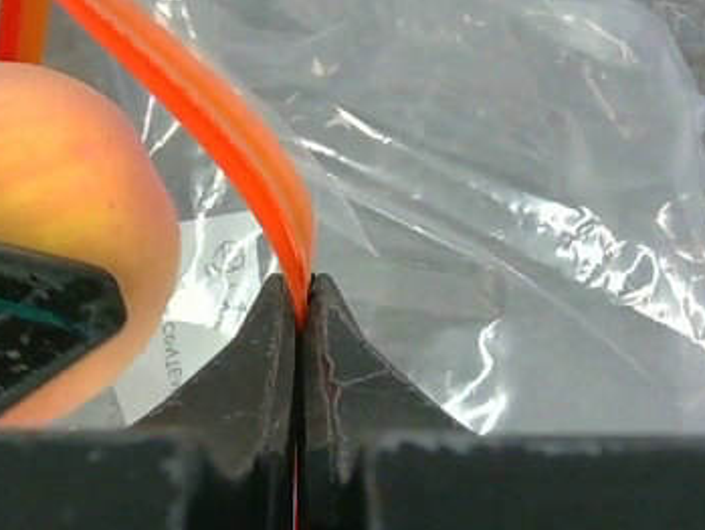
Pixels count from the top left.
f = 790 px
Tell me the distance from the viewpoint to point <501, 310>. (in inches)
13.5 in
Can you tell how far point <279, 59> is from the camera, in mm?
329 mm
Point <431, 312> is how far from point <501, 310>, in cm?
3.1 cm
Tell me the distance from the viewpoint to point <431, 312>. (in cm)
33.6 cm
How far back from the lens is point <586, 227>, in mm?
350 mm
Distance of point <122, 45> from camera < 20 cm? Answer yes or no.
Yes
